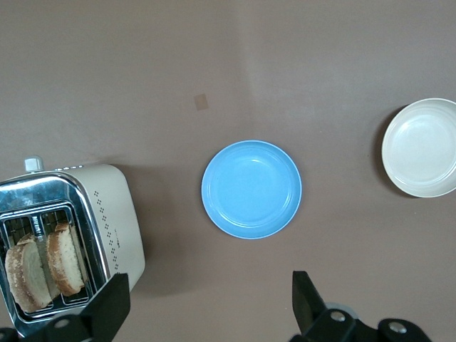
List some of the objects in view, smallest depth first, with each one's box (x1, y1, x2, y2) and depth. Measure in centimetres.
bread slice: [5, 234, 52, 312], 35.6 cm
bread slice: [46, 223, 84, 296], 36.6 cm
silver and white toaster: [0, 156, 145, 336], 41.5 cm
white plate: [382, 98, 456, 197], 55.1 cm
blue plate: [202, 140, 302, 239], 56.3 cm

